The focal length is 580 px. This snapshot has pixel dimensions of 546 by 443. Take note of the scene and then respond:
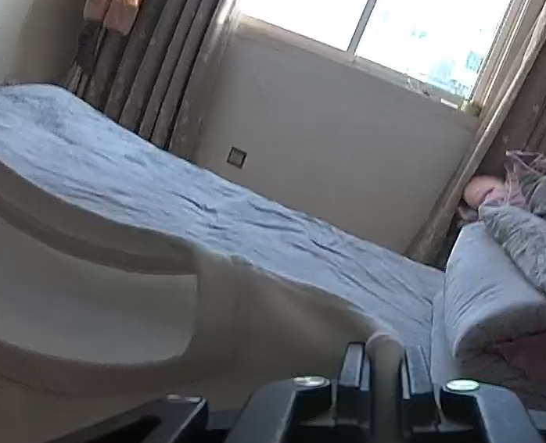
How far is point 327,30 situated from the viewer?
2681 mm

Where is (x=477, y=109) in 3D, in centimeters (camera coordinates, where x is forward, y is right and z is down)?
(249.1, 91.6, -51.3)

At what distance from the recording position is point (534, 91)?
224.1cm

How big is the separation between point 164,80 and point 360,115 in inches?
37.01

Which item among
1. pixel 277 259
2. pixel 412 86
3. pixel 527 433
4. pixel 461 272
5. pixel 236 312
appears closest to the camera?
pixel 527 433

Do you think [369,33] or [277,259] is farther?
[369,33]

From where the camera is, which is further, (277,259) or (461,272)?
(277,259)

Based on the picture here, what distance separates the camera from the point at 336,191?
2683mm

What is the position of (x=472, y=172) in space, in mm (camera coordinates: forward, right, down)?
(2321, 824, -208)

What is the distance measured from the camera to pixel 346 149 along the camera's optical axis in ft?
8.682

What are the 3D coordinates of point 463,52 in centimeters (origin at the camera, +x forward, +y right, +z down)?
(255.8, 87.7, -80.3)

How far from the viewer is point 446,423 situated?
88mm

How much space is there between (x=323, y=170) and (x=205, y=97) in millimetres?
668

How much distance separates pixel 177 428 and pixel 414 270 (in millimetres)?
1546

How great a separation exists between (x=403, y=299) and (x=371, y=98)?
1.478 meters

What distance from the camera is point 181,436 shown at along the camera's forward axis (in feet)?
0.256

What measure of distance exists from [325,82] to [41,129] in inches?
57.55

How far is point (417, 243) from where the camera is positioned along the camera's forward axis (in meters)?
2.492

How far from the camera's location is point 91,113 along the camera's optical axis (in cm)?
184.5

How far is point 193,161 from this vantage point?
2.851 m

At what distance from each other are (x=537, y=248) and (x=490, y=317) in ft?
0.708

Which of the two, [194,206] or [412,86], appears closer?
[194,206]

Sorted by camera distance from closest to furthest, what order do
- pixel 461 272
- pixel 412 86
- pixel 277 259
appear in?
pixel 461 272 < pixel 277 259 < pixel 412 86
